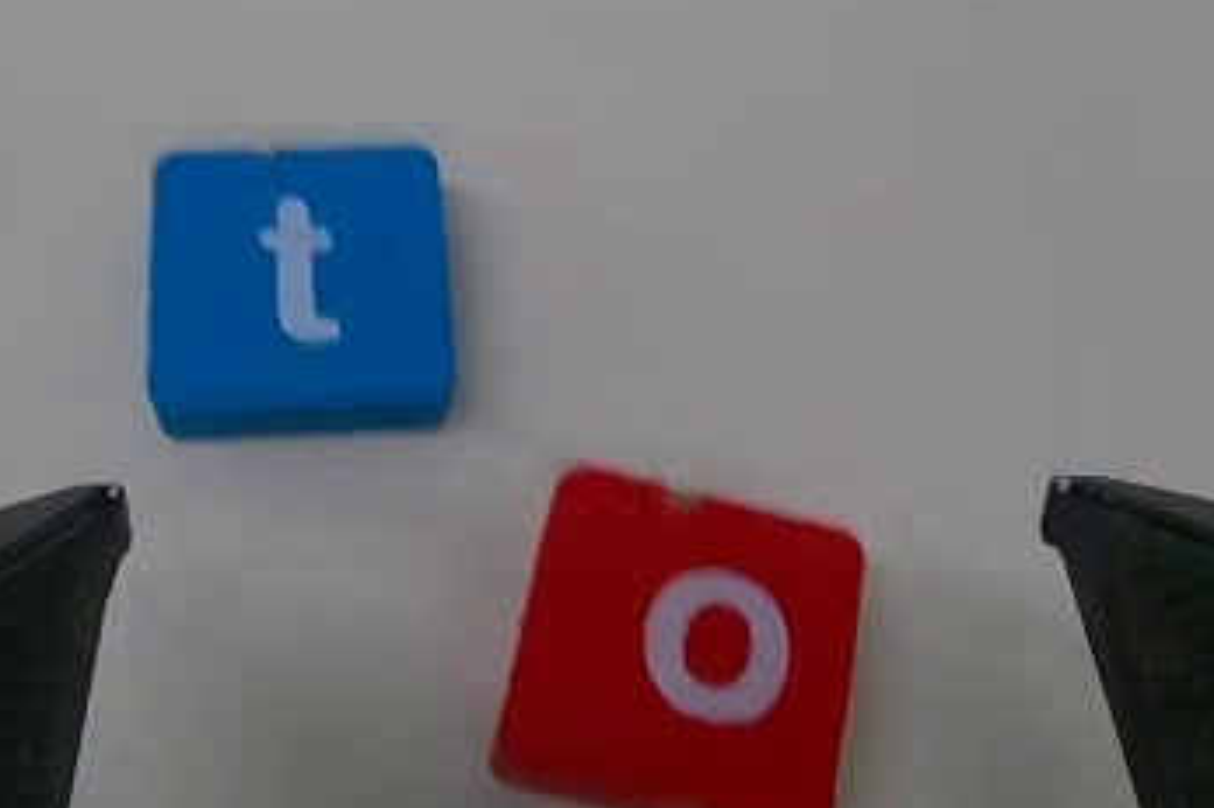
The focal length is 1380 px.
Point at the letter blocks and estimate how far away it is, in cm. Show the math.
Pixel: (683, 652)
Edges: (526, 619), (852, 699)
Apparent size = √((852 − 526)² + (699 − 619)²) = 336 px
Real size ≈ 3.1 cm
Distance from the camera = focal length × real size / apparent size = 1380 × 3.1 / 336 = 12.7 cm
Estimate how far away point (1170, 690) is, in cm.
8.7
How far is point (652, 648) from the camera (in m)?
0.129
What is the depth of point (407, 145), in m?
0.165
